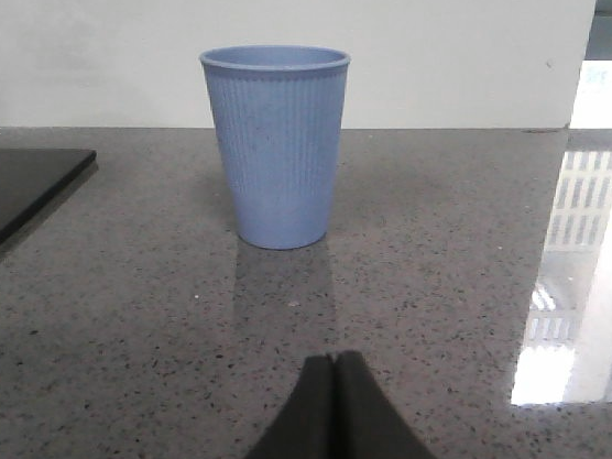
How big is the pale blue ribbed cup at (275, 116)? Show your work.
Real span ≈ 12.3 cm
Opposite edges: (275, 46), (275, 248)
Apparent span = 248 - 46 = 202 px
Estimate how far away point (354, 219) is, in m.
0.37
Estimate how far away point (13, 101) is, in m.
0.55
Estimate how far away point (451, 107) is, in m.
0.57
